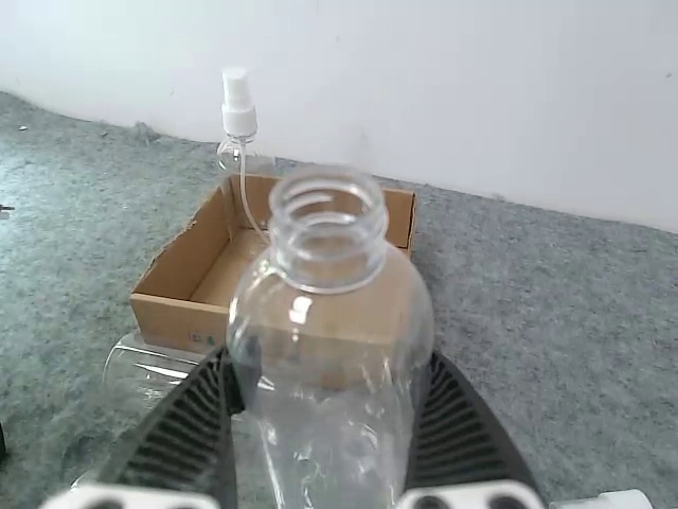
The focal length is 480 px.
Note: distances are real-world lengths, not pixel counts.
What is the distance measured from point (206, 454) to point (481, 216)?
1.151 feet

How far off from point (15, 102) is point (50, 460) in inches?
20.69

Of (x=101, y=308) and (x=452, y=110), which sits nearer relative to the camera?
(x=101, y=308)

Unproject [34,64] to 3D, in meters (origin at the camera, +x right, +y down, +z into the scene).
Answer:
(-0.370, -0.225, 0.561)

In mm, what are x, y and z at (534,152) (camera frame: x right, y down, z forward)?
(163, -91, 421)

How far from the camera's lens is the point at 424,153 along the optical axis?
17.94 inches

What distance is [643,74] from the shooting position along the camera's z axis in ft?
1.183

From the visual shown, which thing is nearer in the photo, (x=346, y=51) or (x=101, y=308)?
(x=101, y=308)

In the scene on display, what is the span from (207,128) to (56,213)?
0.180 m

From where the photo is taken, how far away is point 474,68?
1.315 ft

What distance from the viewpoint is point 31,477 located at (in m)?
0.240

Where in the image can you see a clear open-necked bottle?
(328, 319)

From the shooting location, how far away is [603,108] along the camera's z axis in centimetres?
38.3

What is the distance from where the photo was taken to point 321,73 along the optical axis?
0.445 metres

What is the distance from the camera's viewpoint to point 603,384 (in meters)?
0.282

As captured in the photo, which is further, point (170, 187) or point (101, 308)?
point (170, 187)

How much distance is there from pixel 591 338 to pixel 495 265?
0.269 feet

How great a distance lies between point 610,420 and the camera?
10.41 inches
